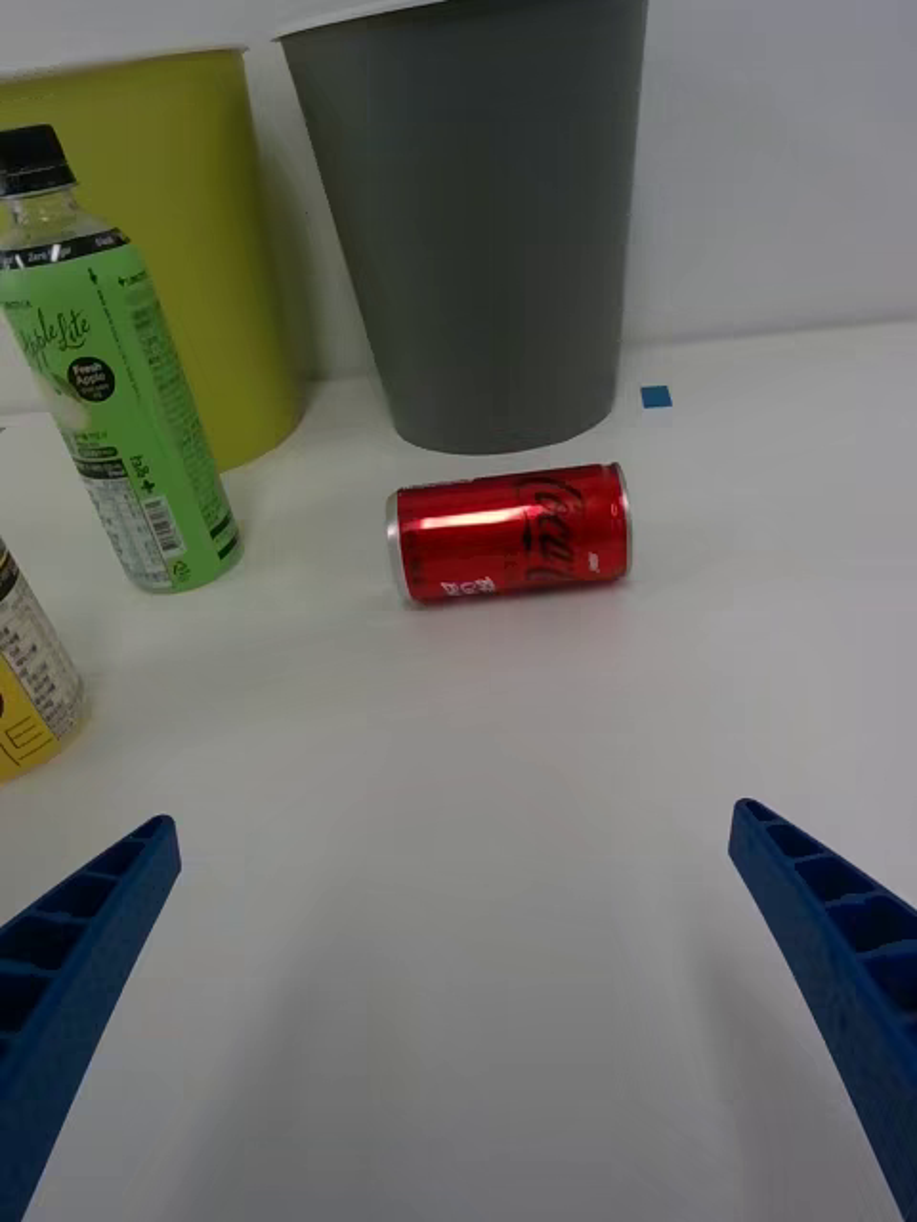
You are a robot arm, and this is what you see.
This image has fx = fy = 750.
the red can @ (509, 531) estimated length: 3.9 inches
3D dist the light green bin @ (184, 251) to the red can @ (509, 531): 10.5 inches
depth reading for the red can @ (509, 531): 12.6 inches
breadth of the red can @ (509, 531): 2.1 inches
